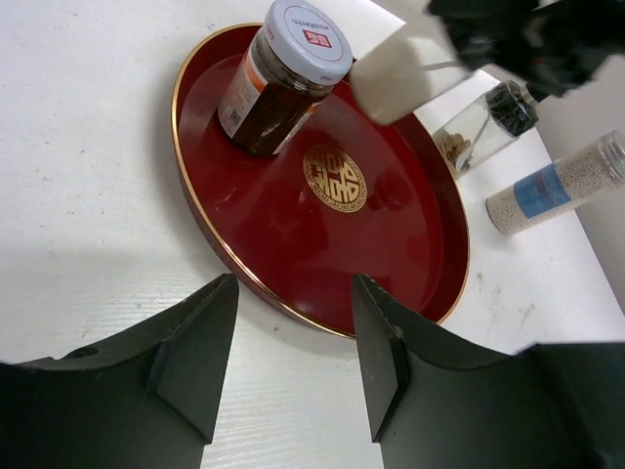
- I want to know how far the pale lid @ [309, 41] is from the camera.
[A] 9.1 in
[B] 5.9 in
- [A] 9.1 in
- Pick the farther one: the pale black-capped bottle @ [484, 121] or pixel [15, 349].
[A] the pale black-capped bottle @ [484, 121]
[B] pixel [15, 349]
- [A] the pale black-capped bottle @ [484, 121]
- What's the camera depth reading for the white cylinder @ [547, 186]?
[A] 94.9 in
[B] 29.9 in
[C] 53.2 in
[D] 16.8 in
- [D] 16.8 in
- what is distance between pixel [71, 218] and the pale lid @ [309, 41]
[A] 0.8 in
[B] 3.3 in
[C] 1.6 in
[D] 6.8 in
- [D] 6.8 in
